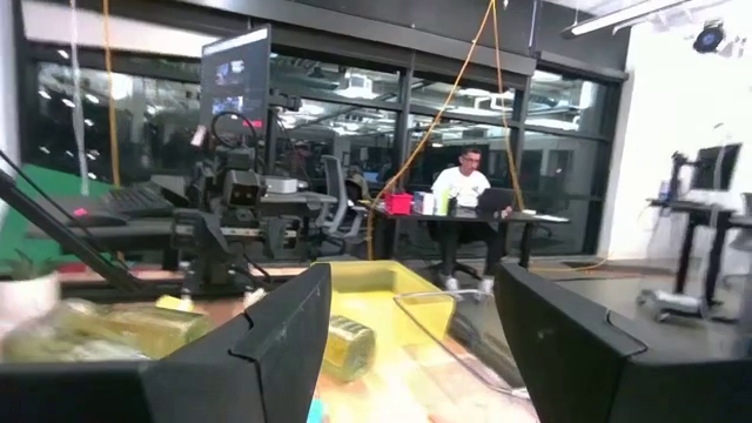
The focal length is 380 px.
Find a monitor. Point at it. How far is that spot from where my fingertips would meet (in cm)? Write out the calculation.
Where the fingertips would meet: at (420, 276), depth ≈ 10.9 cm
Monitor: at (713, 163), depth ≈ 280.0 cm
Ahead = object depth − fingertip depth = 280.0 − 10.9 = 269.1 cm
Right of the fingertips ≈ 243.9 cm
Down from the fingertips ≈ -36.8 cm
Straight-line distance = √(ahead² + right² + down²) = √(269.1² + 243.9² + (-36.8)²) = 365.0 cm
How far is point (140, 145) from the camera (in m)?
3.14
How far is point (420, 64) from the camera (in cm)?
362.9
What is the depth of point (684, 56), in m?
4.19
